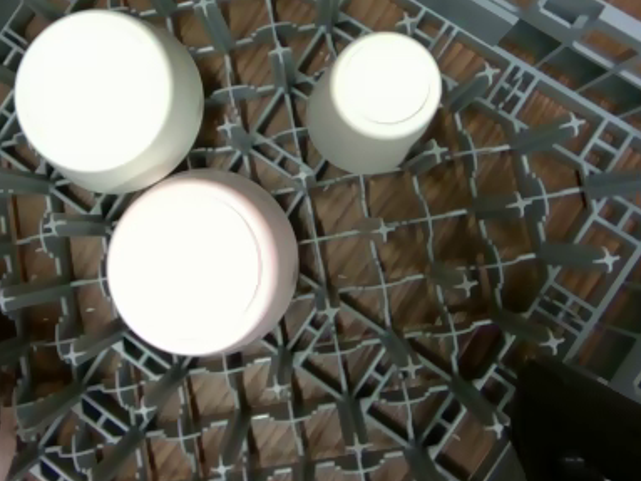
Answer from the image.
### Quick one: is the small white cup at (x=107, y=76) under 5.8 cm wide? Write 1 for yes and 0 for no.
0

